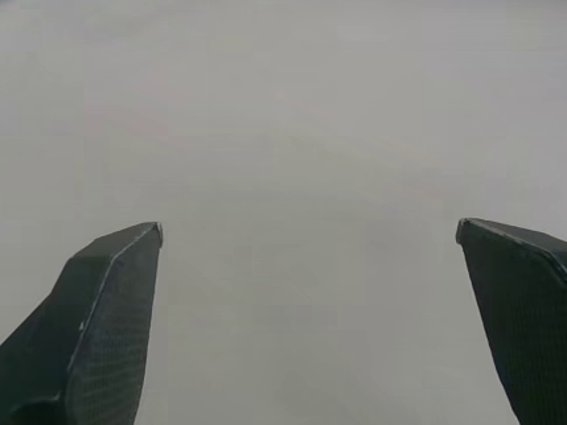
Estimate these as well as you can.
The camera sees the spot at pixel [514, 362] at a depth of 0.084 m.
The spot at pixel [49, 306] sits 0.064 m from the camera.
The z-distance from the camera to the spot at pixel [83, 404] is 0.060 m.
The spot at pixel [528, 330] appears at a camera distance of 0.080 m.
From the look of it, the spot at pixel [547, 391] is 0.075 m from the camera.
